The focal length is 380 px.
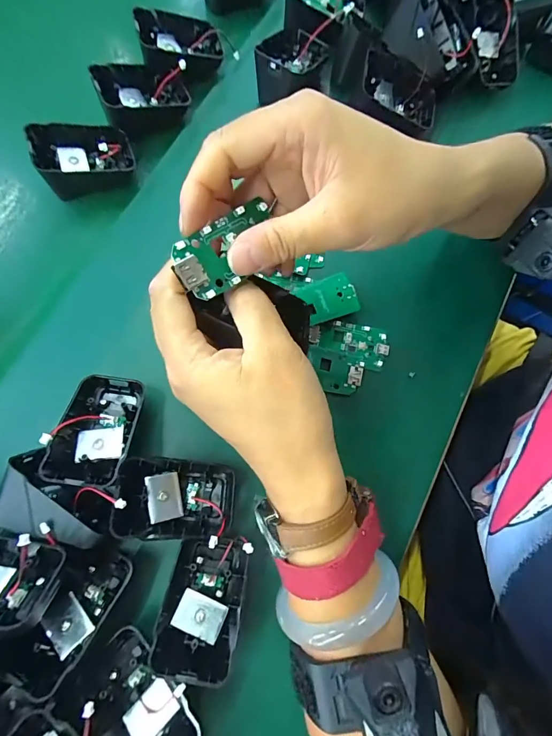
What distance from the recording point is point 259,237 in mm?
173

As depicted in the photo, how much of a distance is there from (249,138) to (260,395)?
107mm

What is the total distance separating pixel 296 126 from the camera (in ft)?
0.51

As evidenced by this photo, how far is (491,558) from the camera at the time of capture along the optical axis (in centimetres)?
20.6

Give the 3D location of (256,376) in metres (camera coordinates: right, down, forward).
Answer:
(-0.008, 0.004, 0.165)

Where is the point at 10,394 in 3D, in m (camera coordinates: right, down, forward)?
(-0.198, 0.020, 0.284)

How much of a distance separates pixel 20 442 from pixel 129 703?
0.18 metres

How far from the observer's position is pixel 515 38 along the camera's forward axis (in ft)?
1.08

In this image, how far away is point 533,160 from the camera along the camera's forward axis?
20.9cm

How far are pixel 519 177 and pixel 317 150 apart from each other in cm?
12.0

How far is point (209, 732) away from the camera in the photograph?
0.22m

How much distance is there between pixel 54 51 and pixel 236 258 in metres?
0.97

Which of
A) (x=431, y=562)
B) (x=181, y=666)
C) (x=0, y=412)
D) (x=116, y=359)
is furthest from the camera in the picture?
(x=431, y=562)

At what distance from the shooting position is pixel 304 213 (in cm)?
17.0

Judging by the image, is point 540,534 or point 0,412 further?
point 0,412

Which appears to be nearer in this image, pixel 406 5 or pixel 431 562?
pixel 406 5

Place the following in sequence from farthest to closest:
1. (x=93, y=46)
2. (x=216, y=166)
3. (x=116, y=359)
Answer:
(x=93, y=46) > (x=116, y=359) > (x=216, y=166)

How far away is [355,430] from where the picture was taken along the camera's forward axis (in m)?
0.29

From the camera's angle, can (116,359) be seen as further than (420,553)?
No

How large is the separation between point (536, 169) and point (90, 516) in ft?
1.08

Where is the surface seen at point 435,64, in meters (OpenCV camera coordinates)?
(0.126, -0.239, 0.300)

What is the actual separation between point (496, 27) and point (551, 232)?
244 millimetres

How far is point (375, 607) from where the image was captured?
188 mm
